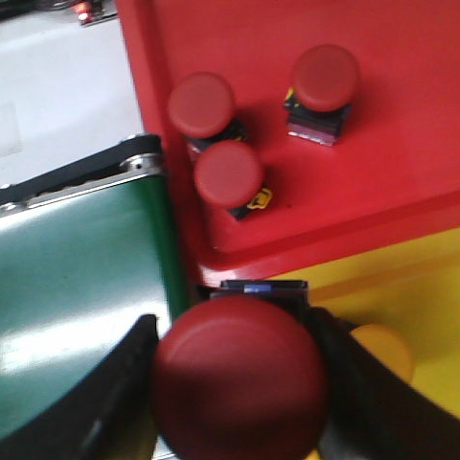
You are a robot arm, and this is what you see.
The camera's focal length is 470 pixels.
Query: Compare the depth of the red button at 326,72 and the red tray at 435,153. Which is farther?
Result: The red tray lies farther out.
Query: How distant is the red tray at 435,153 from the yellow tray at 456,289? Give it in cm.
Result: 9.3 cm
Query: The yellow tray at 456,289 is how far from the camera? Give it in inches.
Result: Depth: 12.3 in.
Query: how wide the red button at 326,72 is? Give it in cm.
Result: 3.6 cm or so.
